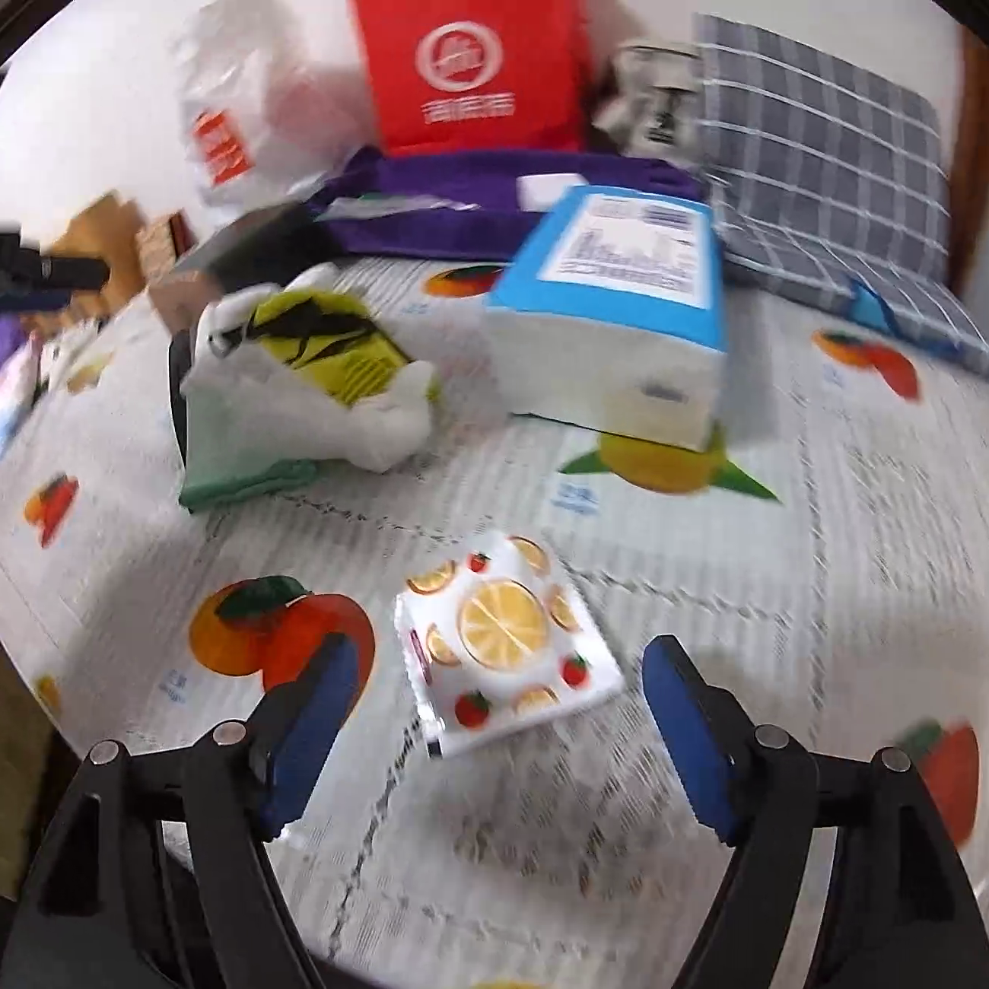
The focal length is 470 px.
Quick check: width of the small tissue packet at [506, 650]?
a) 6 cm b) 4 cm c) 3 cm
a
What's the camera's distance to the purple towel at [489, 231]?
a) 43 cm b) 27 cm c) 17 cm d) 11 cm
b
